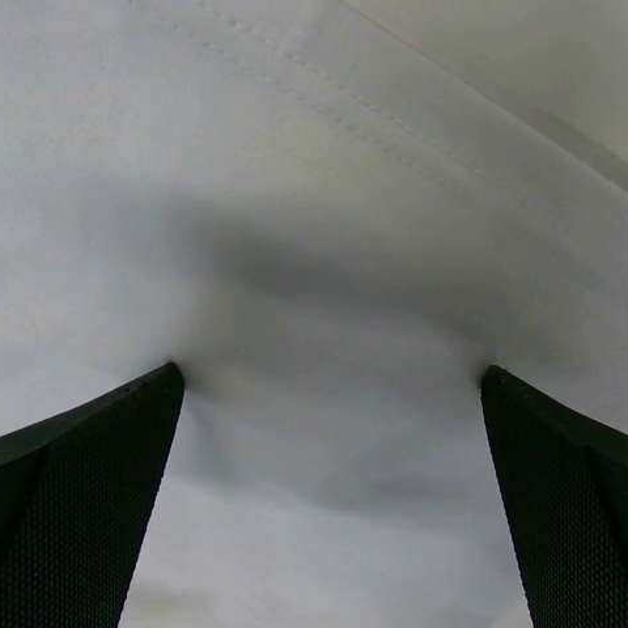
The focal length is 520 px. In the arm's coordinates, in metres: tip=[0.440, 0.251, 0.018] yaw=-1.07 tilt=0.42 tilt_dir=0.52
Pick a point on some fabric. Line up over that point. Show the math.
Fabric: pixel (247, 190)
Going straight down, the gripper lands at: (330, 376)
Offset right in the image: about -0.019 m
Offset up in the image: about 0.055 m
Image right, in the arm's axes = (cos(yaw), sin(yaw)) = (cos(-1.07), sin(-1.07)) = (0.480, -0.877)
Image up, in the arm's axes = (-sin(yaw), cos(yaw)) = (0.877, 0.480)
Move = offset right * image right + offset up * image up = -0.019 * (0.480, -0.877) + 0.055 * (0.877, 0.480) = (0.039, 0.043) m
Goal = tip + move = (0.440, 0.251) + (0.039, 0.043) = (0.479, 0.294) m
Distance to move = sqrt(0.039^2 + 0.043^2) = 0.058 m
Lined up before the move (within 0.02 m)? 0.058 >= 0.02, so no
